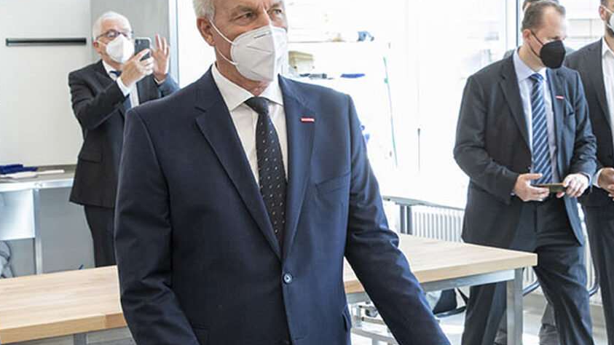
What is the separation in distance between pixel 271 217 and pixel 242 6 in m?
0.49

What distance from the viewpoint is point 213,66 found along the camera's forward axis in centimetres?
256

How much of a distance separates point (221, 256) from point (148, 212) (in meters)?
0.18

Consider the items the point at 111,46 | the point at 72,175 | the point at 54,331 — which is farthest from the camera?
the point at 72,175

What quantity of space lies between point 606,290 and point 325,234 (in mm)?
3003

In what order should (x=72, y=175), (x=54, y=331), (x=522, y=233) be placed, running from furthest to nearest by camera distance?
(x=72, y=175) > (x=522, y=233) > (x=54, y=331)

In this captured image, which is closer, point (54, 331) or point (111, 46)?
point (54, 331)

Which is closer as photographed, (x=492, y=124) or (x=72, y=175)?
(x=492, y=124)

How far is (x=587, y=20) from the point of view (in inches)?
290

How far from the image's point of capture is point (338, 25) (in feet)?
26.7

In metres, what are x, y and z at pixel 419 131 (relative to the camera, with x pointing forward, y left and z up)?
(8.81, -0.91, 0.33)

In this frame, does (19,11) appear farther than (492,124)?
Yes

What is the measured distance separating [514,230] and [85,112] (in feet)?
7.50

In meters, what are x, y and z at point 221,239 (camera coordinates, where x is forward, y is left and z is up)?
(2.35, 0.18, -0.14)

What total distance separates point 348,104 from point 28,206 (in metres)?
4.56

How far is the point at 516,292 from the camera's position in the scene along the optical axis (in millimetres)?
3993

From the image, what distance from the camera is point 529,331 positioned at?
22.4ft

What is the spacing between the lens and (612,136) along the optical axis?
5139 millimetres

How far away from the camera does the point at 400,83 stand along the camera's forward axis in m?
8.87

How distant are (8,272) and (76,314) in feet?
14.1

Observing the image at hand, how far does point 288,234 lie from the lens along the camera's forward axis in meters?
2.38

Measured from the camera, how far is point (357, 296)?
363cm

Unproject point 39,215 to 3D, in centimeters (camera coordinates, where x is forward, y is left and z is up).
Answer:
(688, 166, -26)
